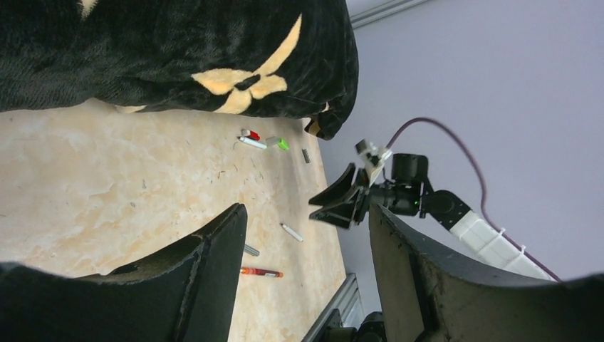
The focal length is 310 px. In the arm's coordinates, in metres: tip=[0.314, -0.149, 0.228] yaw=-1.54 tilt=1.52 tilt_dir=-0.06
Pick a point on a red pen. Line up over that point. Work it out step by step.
Red pen: at (252, 270)
Going straight down, the gripper lands at: (55, 270)
Error right in the picture ≈ 0.250 m
Error up in the picture ≈ 0.068 m
Picture right, in the arm's axes = (cos(yaw), sin(yaw)) = (cos(-1.54), sin(-1.54)) = (0.031, -1.000)
Picture up, in the arm's axes = (-sin(yaw), cos(yaw)) = (1.000, 0.031)
Move = error right × picture right + error up × picture up = 0.250 × (0.031, -1.000) + 0.068 × (1.000, 0.031) = (0.076, -0.248) m
New position = tip + move = (0.314, -0.149) + (0.076, -0.248) = (0.390, -0.397) m
Length of the move = √(0.076² + (-0.248)²) = 0.259 m
Already lined up (within 0.02 m)? 0.259 ≥ 0.02, so no
